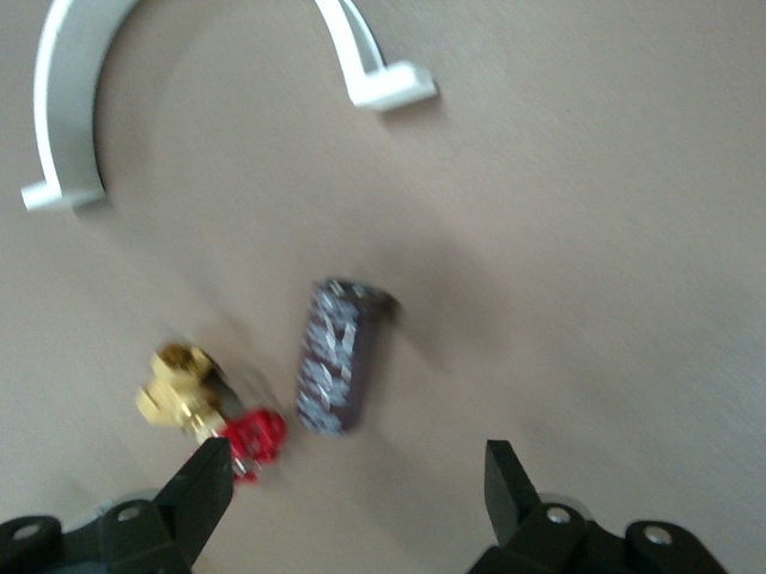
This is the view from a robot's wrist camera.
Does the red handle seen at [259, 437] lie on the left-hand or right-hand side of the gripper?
Left.

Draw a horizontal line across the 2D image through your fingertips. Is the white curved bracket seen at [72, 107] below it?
No.

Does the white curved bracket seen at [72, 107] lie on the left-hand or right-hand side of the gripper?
Left.

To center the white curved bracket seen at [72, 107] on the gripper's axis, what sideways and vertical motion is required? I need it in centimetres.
13.8 cm left / 14.4 cm up.

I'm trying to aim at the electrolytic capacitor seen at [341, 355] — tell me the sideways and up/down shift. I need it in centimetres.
0.8 cm left / 3.5 cm up.

